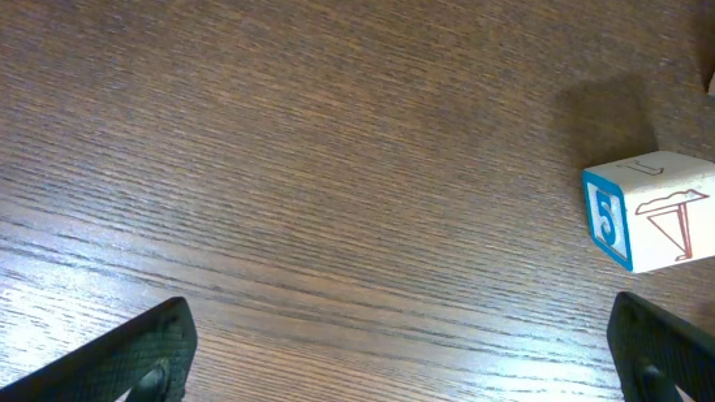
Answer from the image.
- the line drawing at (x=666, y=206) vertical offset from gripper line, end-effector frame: Up by 0.5 centimetres.
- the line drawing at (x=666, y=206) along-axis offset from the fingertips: 4.0 centimetres.
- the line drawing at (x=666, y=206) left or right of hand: Right.
